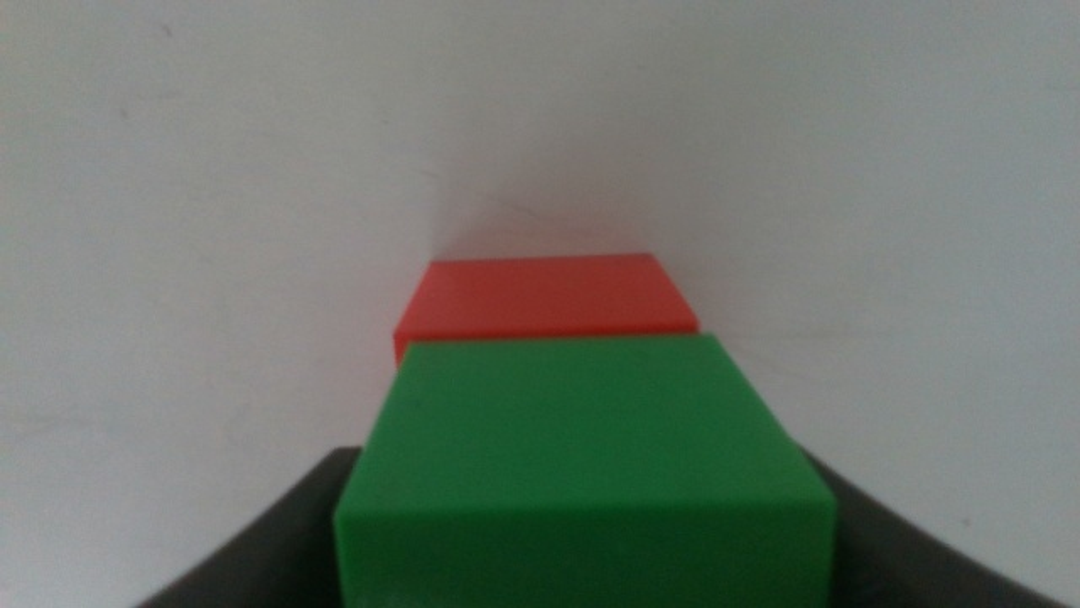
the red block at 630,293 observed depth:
15 centimetres.
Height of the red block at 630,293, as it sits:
4 centimetres.
